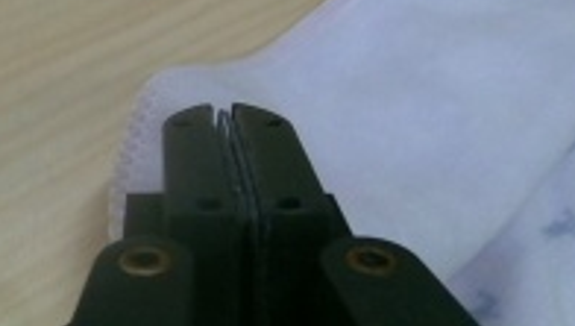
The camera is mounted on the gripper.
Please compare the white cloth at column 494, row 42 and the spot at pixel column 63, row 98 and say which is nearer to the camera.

The nearer one is the spot at pixel column 63, row 98.

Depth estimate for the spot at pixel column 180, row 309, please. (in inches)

It's about 2.5 in away.

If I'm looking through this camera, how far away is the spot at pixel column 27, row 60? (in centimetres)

About 15.7 cm from the camera.

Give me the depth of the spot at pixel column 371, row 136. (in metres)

Approximately 0.184 m.

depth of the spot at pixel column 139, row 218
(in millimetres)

Somewhere near 85 mm.

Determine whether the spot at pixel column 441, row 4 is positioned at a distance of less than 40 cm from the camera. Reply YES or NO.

YES

